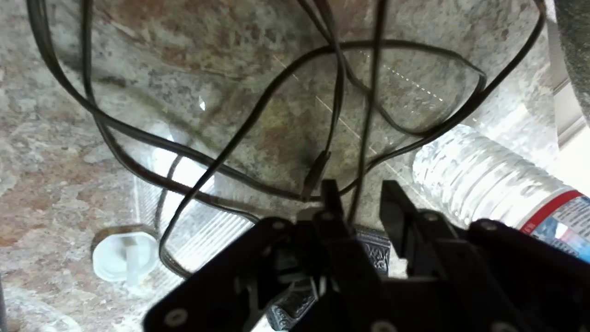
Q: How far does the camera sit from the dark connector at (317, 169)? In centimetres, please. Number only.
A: 23.2
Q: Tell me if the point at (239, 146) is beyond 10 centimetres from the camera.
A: yep
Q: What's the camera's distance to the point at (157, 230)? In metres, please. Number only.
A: 0.210
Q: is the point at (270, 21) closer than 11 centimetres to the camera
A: nope
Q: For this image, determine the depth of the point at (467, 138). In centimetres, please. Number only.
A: 25.0
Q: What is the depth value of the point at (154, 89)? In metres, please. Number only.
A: 0.162
